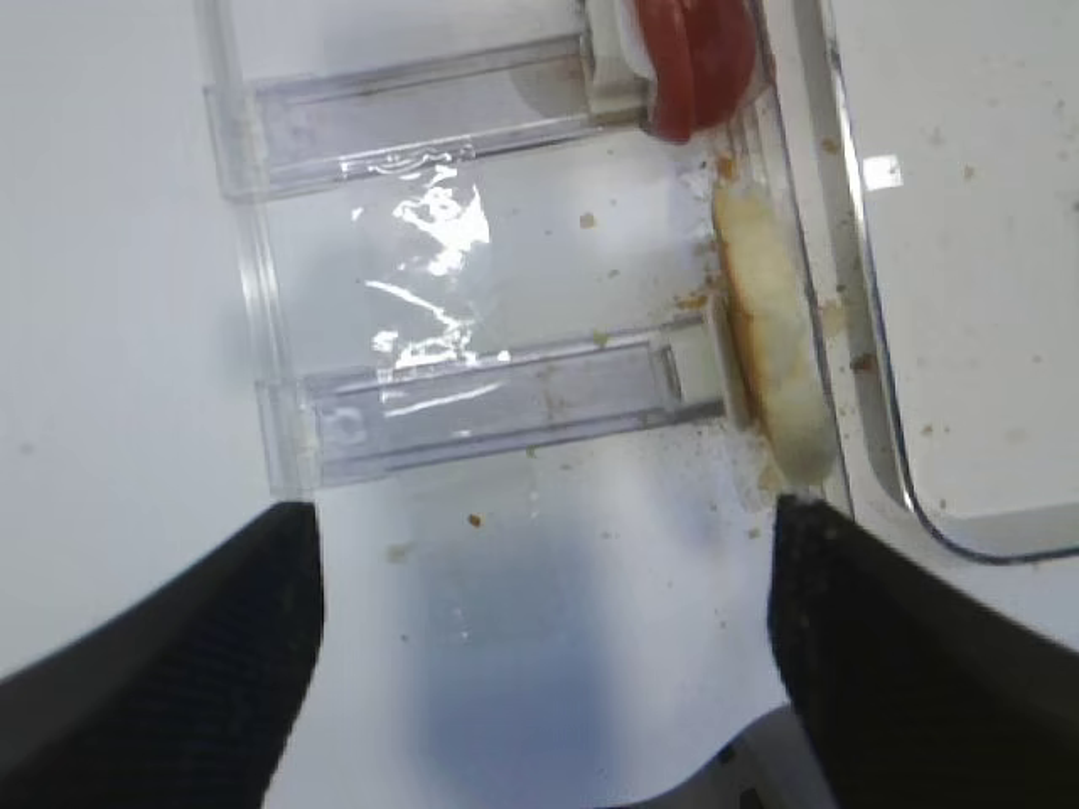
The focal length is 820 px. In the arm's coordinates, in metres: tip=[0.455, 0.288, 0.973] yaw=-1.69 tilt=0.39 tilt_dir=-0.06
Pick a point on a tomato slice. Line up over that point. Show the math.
Tomato slice: at (720, 29)
Where the gripper would land: (552, 455)
Error right in the picture ≈ 0.048 m
Error up in the picture ≈ 0.122 m
Picture right, in the arm's axes = (cos(yaw), sin(yaw)) = (cos(-1.69), sin(-1.69)) = (-0.119, -0.993)
Picture up, in the arm's axes = (-sin(yaw), cos(yaw)) = (0.993, -0.119)
Move = error right * picture right + error up * picture up = 0.048 * (-0.119, -0.993) + 0.122 * (0.993, -0.119) = (0.115, -0.062) m
Target = tip + move = (0.455, 0.288) + (0.115, -0.062) = (0.570, 0.226) m
Distance to move = sqrt(0.115^2 + (-0.062)^2) = 0.131 m
Lined up to begin with (within 0.02 m)? 0.131 >= 0.02, so no
